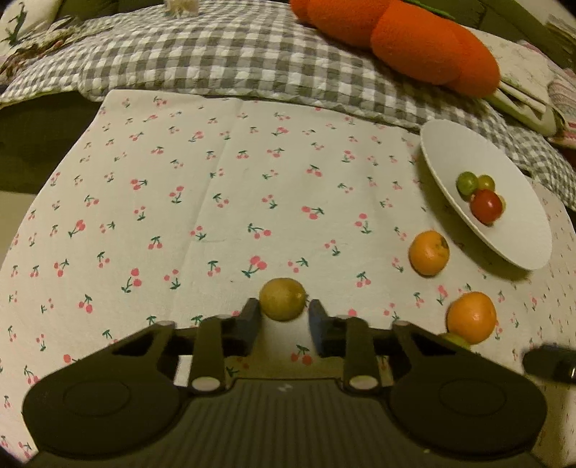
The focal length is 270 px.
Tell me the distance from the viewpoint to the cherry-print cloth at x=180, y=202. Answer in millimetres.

about 201 mm

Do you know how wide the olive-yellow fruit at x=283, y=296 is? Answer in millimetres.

about 27 mm

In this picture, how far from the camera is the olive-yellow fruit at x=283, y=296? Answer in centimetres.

about 14.6 cm

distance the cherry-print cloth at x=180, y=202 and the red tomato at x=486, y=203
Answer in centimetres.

about 29.1 cm

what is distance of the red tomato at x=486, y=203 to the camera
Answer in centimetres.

about 21.7 cm

